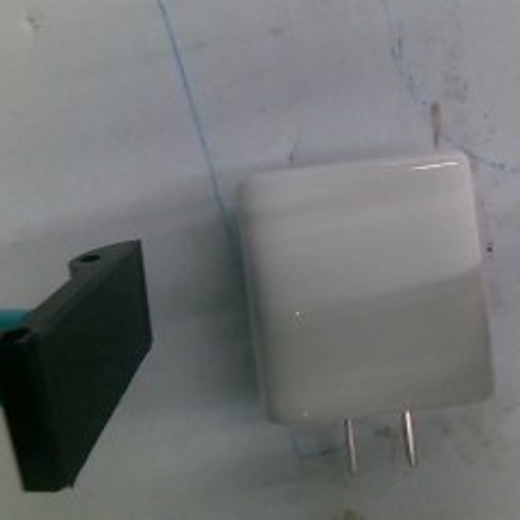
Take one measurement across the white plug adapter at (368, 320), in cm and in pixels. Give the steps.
True size ≈ 4.9 cm
Endpoints: (351, 163), (379, 415)
Size in the image = √((379 - 351)² + (415 - 163)²) = 254 px
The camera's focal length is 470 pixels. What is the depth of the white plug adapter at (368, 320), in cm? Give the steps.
Distance from the camera = focal length × true size / size in the image = 470 × 4.9 / 254 = 9.1 cm
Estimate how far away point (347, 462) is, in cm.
11.6
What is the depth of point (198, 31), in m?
0.117
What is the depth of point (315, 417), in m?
0.092
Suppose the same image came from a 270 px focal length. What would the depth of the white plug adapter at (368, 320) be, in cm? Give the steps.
Distance from the camera = focal length × true size / size in the image = 270 × 4.9 / 254 = 5.2 cm
